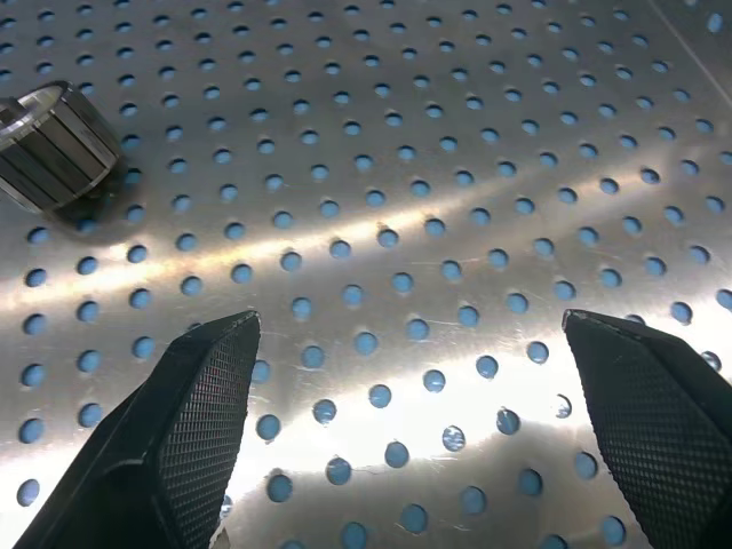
Input: I want the one farther from the camera, point x=86, y=343 or point x=605, y=428.
(A) point x=605, y=428
(B) point x=86, y=343
Output: B
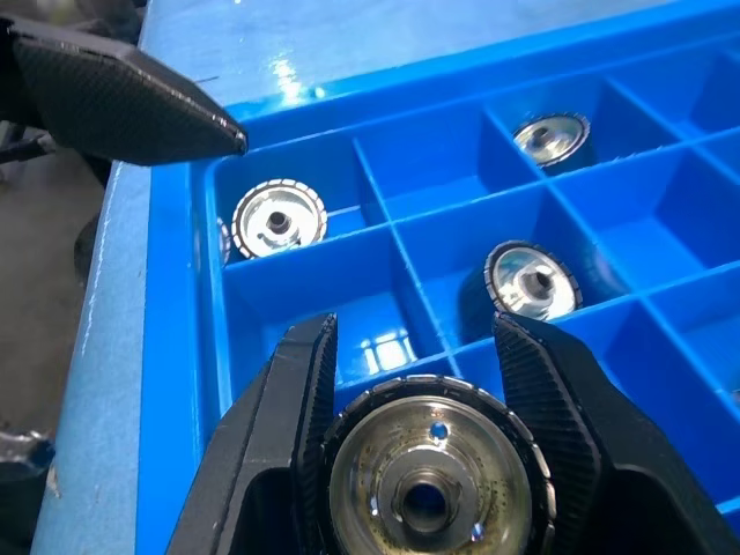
Input: I want the one farther from the camera, point x=384, y=276 or point x=365, y=68.
(A) point x=384, y=276
(B) point x=365, y=68
Output: B
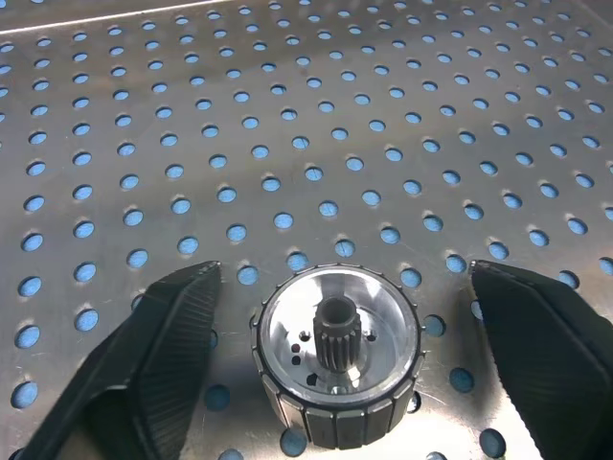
Input: I want the one farther from the camera, point x=24, y=116 or point x=162, y=29.
(A) point x=162, y=29
(B) point x=24, y=116
Output: A
